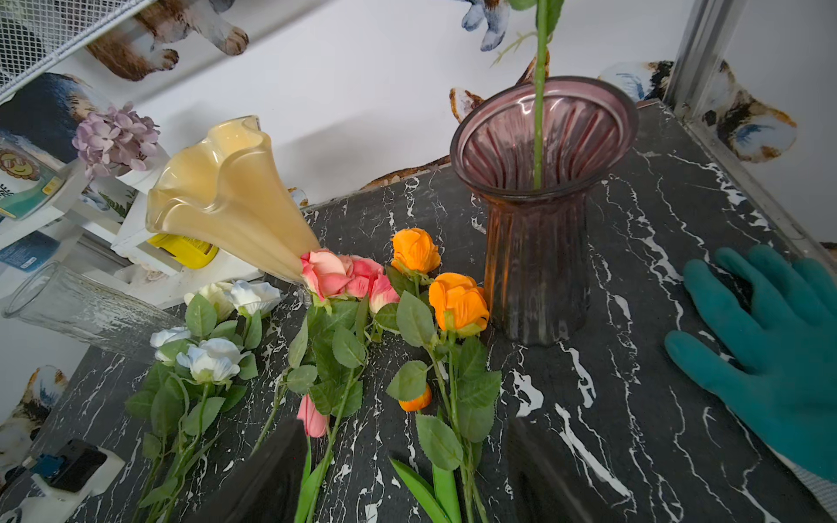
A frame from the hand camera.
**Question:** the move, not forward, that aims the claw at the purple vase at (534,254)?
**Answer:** Right by 8.6 cm; up by 0.1 cm

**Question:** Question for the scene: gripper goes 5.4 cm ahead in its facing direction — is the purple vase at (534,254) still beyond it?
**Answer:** Yes

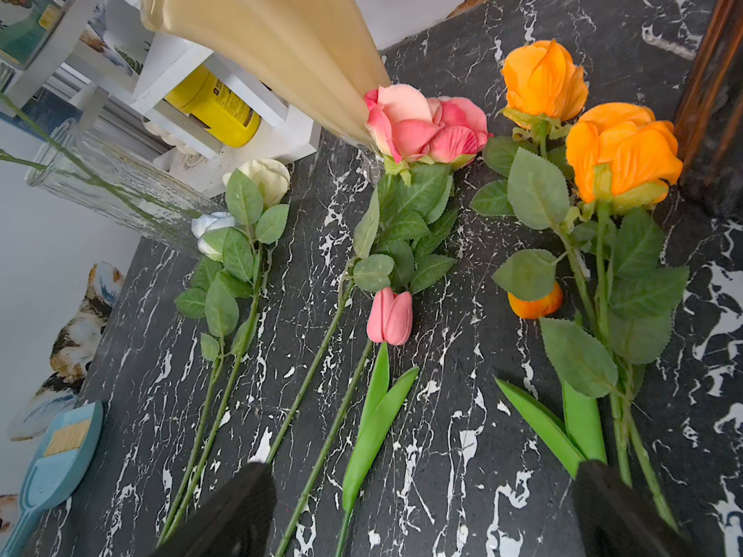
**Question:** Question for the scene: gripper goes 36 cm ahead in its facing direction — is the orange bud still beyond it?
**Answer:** No

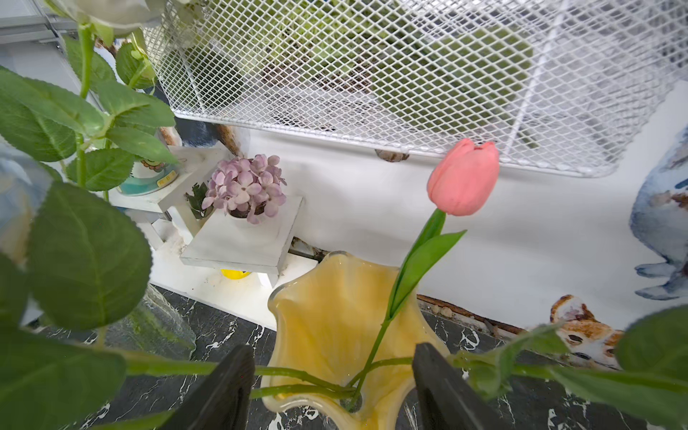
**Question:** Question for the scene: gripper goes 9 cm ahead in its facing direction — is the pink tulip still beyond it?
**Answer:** No

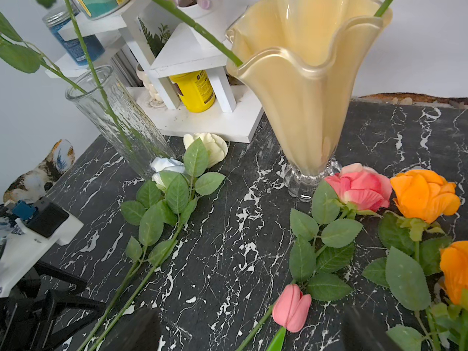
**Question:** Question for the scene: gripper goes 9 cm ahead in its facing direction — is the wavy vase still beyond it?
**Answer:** Yes

